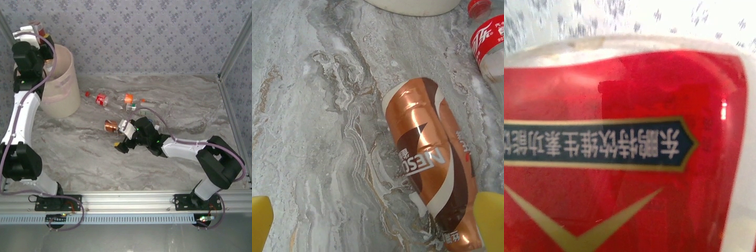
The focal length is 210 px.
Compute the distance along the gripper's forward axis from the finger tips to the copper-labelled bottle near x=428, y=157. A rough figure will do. Around 58 mm to go.
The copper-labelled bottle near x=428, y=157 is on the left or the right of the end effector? Easy: right.
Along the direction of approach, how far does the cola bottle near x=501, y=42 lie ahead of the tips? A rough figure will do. About 186 mm, forward only.
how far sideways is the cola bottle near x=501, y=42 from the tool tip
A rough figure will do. Approximately 153 mm right.
